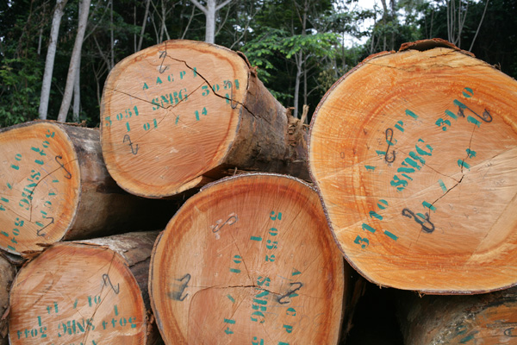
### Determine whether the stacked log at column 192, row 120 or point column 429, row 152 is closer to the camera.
point column 429, row 152

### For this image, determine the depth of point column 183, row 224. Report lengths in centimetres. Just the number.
305.3

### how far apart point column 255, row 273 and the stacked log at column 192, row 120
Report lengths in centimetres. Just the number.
96.5

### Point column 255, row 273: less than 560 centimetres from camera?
Yes

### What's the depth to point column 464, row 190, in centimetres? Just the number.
259.8

